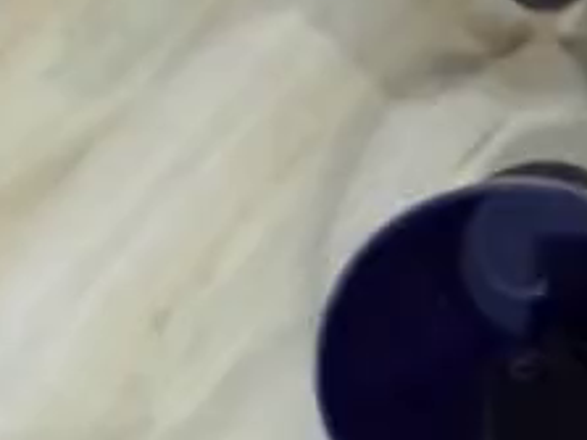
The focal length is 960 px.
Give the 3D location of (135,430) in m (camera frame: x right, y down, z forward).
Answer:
(-0.075, 0.103, 0.485)

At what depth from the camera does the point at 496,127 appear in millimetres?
433

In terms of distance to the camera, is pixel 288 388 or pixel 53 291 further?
pixel 53 291

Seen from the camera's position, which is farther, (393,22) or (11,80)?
(11,80)

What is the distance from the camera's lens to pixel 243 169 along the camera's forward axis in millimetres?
468

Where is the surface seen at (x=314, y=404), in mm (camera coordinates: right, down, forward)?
(10, 88, 458)

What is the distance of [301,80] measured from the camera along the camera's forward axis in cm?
46.0

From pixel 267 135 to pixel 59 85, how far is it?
0.106 meters

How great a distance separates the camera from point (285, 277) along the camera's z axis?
0.463 meters

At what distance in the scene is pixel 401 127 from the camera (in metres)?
0.446

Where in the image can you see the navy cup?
[475,362]

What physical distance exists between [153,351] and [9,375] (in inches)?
2.99

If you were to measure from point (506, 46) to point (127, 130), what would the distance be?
186 millimetres

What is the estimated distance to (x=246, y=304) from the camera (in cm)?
46.9

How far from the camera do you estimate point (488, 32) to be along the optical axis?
0.434 m

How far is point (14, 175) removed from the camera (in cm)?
50.2

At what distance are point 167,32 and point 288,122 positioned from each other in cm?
7.3

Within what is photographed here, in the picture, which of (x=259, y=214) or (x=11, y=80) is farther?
(x=11, y=80)
